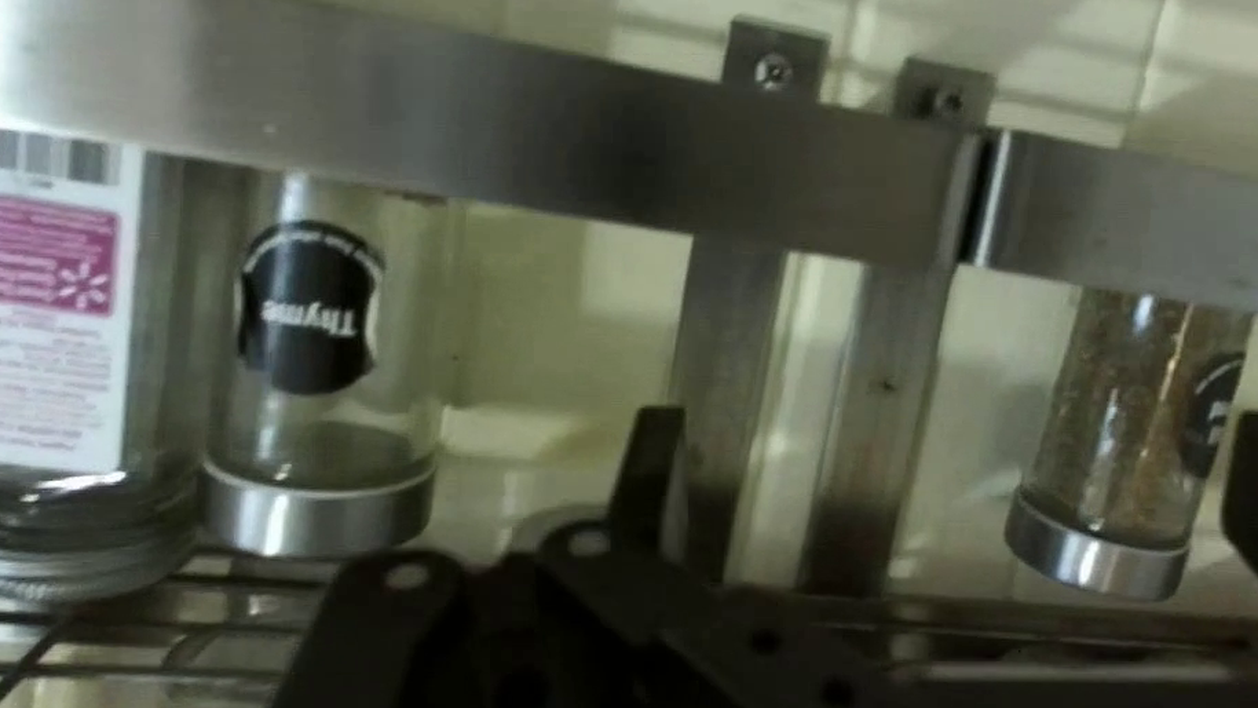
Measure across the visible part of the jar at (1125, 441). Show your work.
True span ≈ 3.9 cm
Edges: (1047, 418), (1210, 466)
Span in pixels = √((1210 − 1047)² + (466 − 418)²) = 170 px
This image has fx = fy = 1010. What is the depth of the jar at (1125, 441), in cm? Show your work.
Depth = focal length × true span ÷ span in pixels = 1010 × 3.9 ÷ 170 = 23.2 cm
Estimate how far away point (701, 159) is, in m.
0.162
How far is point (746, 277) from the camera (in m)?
0.255
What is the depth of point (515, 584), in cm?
11.4
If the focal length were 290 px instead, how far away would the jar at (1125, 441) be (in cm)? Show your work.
Depth = focal length × true span ÷ span in pixels = 290 × 3.9 ÷ 170 = 6.7 cm
